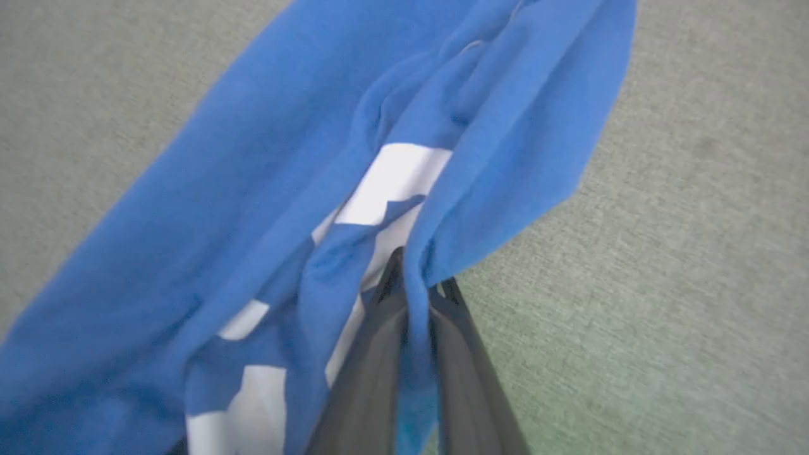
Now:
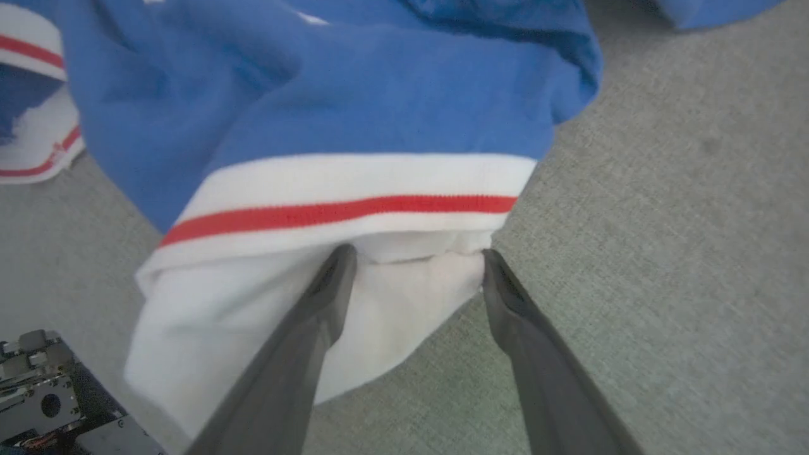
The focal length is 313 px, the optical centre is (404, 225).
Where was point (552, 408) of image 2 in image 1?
on the gripper
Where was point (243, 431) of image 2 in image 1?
on the gripper
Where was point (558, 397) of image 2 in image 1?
on the gripper
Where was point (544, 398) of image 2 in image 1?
on the gripper
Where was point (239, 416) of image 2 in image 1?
on the gripper
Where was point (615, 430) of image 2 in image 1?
on the gripper
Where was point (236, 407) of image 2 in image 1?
on the gripper
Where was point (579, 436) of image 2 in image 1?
on the gripper
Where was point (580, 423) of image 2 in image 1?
on the gripper
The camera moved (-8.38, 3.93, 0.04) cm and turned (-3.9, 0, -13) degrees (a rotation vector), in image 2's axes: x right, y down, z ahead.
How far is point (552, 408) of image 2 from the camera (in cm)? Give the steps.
Same point in image 1: it moves with the camera, so can't triangulate
Estimated depth ~ 6.0 cm
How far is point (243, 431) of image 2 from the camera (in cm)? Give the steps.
Same point in image 1: it moves with the camera, so can't triangulate
Estimated depth ~ 5.4 cm
